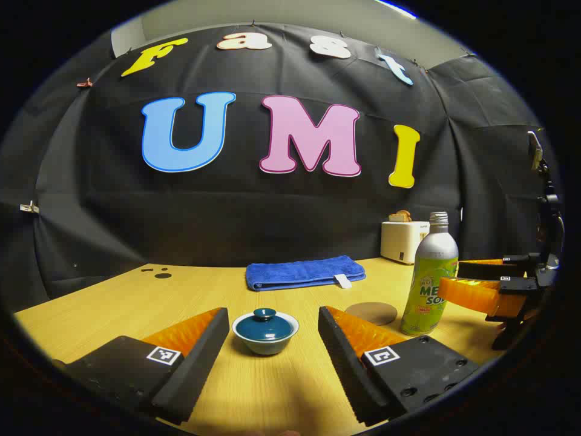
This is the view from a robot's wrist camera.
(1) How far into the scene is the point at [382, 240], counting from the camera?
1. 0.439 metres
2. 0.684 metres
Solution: 2.
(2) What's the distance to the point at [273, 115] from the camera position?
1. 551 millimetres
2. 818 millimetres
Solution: 1.
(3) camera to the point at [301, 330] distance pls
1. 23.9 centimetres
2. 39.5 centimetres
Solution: 1.
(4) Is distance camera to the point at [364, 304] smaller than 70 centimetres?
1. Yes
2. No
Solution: 1.
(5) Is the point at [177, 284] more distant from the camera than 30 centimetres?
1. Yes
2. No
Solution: 1.
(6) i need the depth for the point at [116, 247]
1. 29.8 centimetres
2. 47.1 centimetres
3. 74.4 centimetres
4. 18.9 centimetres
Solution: 2.
